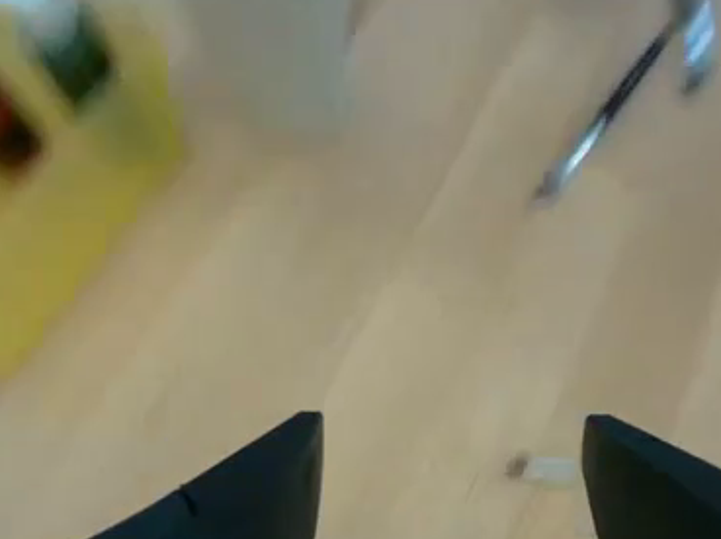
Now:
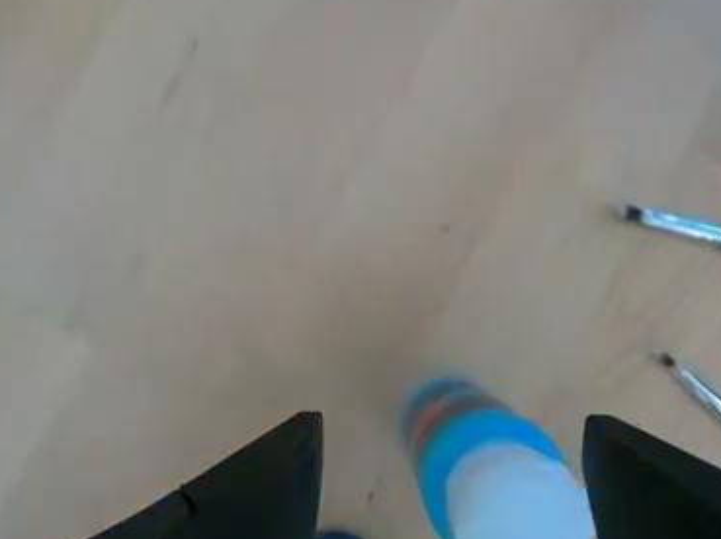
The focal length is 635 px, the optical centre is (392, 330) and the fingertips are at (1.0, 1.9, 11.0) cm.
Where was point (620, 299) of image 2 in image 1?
out of view
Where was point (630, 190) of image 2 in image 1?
[513, 446]
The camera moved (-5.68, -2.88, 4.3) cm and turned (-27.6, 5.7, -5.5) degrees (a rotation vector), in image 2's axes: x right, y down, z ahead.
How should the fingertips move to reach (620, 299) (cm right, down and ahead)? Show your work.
Match in image 1: out of view, so can't triangulate
Estimated depth ≈ 22.0 cm
Right of the camera = (x − centre x) × depth ÷ focal length = (620 − 392) × 22.0 ÷ 635 = 7.9 cm
Down from the camera = (y − centre y) × depth ÷ focal length = (299 − 330) × 22.0 ÷ 635 = -1.1 cm
Offset = (right, down, depth) − fingertips = (7.9, -1.1, 22.0) − (1.0, 1.9, 11.0) = (6.9, -3.0, 11.0) cm
Is that point where the fingertips would close? no
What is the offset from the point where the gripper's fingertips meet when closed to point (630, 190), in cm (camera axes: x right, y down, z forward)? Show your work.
Match in image 1: (513, 446)
Lens distortion: small
Without the rotation = (513, 446) rotated by (27.6, -5.7, 5.5) degrees = (453, 142)
Parallax in x = 453 − 630 = -177 px
Pixels from centre = 453 − 392 = 61 px
Depth = (focal length × move right − pixels from centre × move ahead) ÷ parallax = (635 × (-5.68) − 61 × 4.3) ÷ (-177) = (-3606.8 − 262.3) ÷ (-177) = -3869.1 ÷ (-177) = 21.9 cm
Right of the camera = (x − centre x) × depth ÷ focal length = (630 − 392) × 21.9 ÷ 635 = 8.2 cm
Down from the camera = (y − centre y) × depth ÷ focal length = (190 − 330) × 21.9 ÷ 635 = -4.8 cm
Offset = (right, down, depth) − fingertips = (8.2, -4.8, 21.9) − (1.0, 1.9, 11.0) = (7.2, -6.7, 10.9) cm
Is that point where the fingertips would close? no
